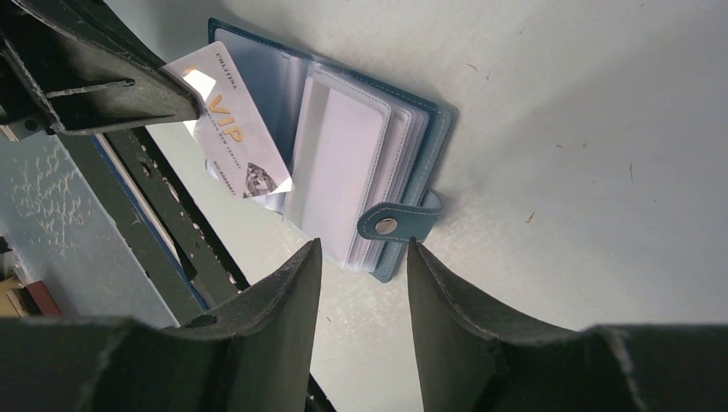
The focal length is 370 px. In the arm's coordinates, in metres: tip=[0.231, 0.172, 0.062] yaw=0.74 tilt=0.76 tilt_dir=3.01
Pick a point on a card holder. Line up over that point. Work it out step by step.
Card holder: pixel (383, 160)
Going straight down, the gripper lands at: (373, 241)
Gap right in the image ≈ -0.010 m (measured in the arm's xy plane; from this camera angle, the point appears right of the landing spot)
Gap up in the image ≈ 0.029 m
Image right, in the arm's axes = (cos(yaw), sin(yaw)) = (cos(0.74), sin(0.74)) = (0.738, 0.674)
Image up, in the arm's axes = (-sin(yaw), cos(yaw)) = (-0.674, 0.738)
Move = gap right · image right + gap up · image up = -0.010 · (0.738, 0.674) + 0.029 · (-0.674, 0.738) = (-0.027, 0.015) m
Goal = tip + move = (0.231, 0.172) + (-0.027, 0.015) = (0.204, 0.187) m
Length of the move = √((-0.027)² + 0.015²) = 0.031 m
Lined up before moving (within 0.02 m)? 0.031 ≥ 0.02, so no
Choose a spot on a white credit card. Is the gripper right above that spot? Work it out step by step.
White credit card: pixel (231, 133)
Going straight down, the gripper lands at: (373, 241)
Gap right in the image ≈ -0.102 m
Gap up in the image ≈ 0.035 m
Image right, in the arm's axes = (cos(yaw), sin(yaw)) = (cos(0.74), sin(0.74)) = (0.738, 0.674)
Image up, in the arm's axes = (-sin(yaw), cos(yaw)) = (-0.674, 0.738)
Move = gap right · image right + gap up · image up = -0.102 · (0.738, 0.674) + 0.035 · (-0.674, 0.738) = (-0.099, -0.043) m
Goal = tip + move = (0.231, 0.172) + (-0.099, -0.043) = (0.132, 0.129) m
Length of the move = √((-0.099)² + (-0.043)²) = 0.108 m
Lined up (within 0.02 m)? 0.108 ≥ 0.02, so no
